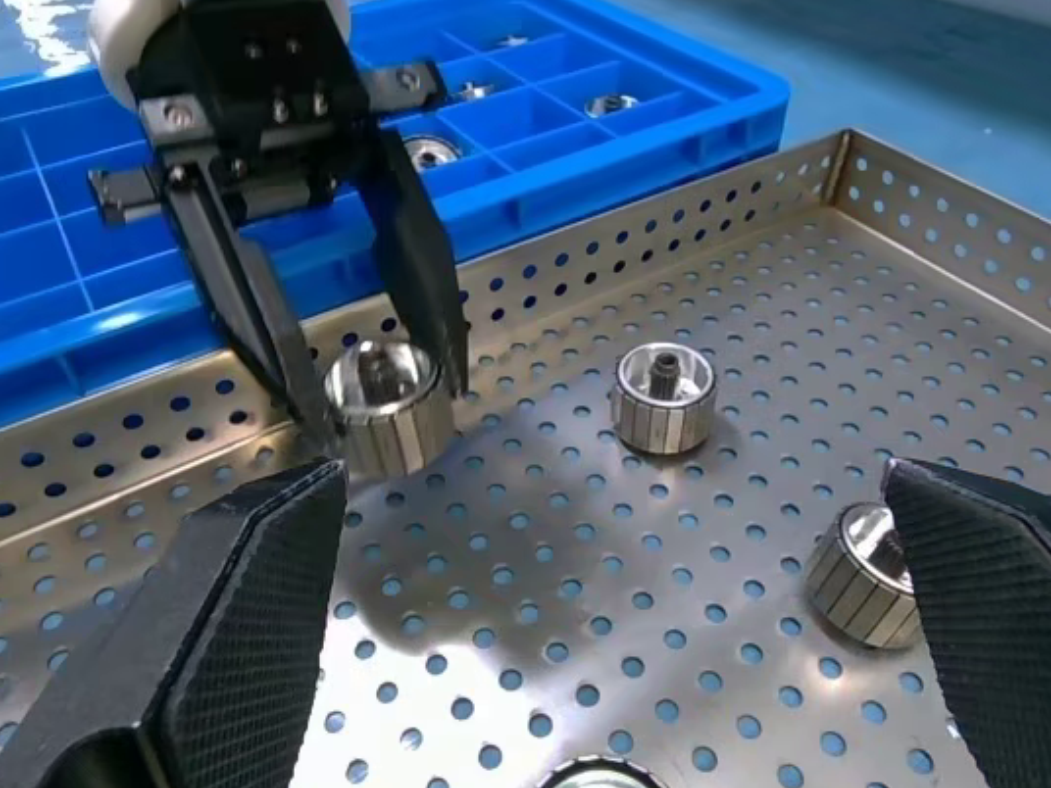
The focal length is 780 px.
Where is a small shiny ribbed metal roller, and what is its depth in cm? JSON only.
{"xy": [857, 571], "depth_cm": 20.0}
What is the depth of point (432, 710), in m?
0.20
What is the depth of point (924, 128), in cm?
42.5
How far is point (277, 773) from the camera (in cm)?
7.3
